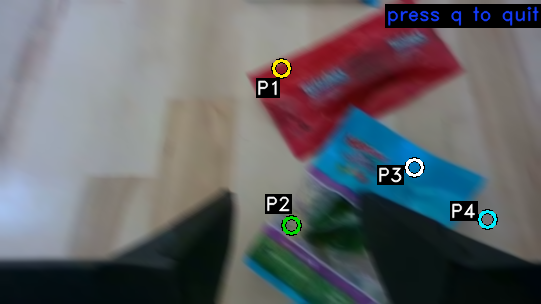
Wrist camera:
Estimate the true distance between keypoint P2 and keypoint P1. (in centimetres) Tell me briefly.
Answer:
approx 8.6cm
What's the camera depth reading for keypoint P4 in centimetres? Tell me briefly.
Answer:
13.3cm or so.
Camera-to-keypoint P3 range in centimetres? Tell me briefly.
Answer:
Roughly 13.5cm from the viewpoint.
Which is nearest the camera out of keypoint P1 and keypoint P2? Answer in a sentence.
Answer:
Keypoint P2 is the nearer one.
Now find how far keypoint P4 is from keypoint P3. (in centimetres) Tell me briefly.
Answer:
About 4.3cm.
